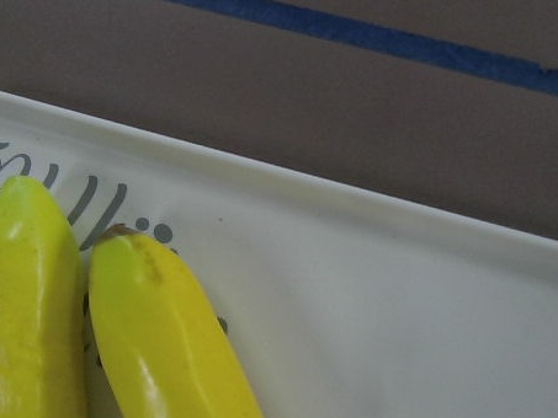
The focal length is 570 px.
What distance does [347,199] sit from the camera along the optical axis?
7.71 inches

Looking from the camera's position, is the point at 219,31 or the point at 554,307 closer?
the point at 554,307

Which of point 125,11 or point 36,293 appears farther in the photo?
point 125,11

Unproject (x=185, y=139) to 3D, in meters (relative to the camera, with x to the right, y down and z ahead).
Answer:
(-0.035, -0.026, 0.211)

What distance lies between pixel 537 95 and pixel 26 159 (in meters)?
0.19

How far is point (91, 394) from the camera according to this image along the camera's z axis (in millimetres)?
196

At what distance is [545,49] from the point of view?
20.2 cm

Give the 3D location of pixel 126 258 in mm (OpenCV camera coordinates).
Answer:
(-47, 15, 175)

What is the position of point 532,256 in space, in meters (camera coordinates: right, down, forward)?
(0.082, 0.015, 0.189)

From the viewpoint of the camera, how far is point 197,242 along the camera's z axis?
0.666ft

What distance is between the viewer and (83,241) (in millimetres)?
207

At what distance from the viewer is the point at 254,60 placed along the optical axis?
21.2cm

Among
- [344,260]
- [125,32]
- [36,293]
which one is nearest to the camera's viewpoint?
[36,293]

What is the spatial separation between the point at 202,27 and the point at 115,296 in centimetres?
10.8

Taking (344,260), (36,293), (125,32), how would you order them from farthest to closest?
(125,32) > (344,260) > (36,293)

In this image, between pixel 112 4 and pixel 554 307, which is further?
pixel 112 4

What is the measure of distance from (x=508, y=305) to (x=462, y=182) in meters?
0.04

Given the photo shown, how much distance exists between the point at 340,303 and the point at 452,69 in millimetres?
91

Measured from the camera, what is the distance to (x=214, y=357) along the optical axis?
168 millimetres

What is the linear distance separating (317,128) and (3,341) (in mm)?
126

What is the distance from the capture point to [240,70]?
8.36 inches

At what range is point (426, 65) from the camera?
0.21 metres

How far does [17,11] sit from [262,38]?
0.333 ft
